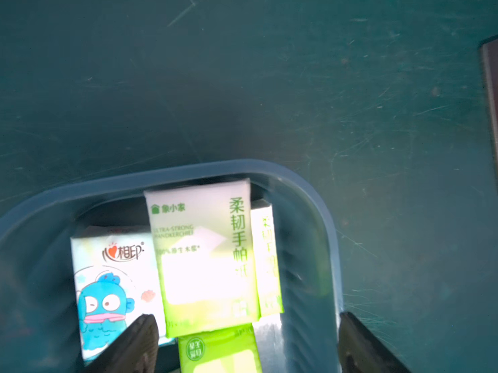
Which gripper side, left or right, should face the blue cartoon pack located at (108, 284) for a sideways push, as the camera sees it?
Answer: Left.
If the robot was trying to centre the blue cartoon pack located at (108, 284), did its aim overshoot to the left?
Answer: No.
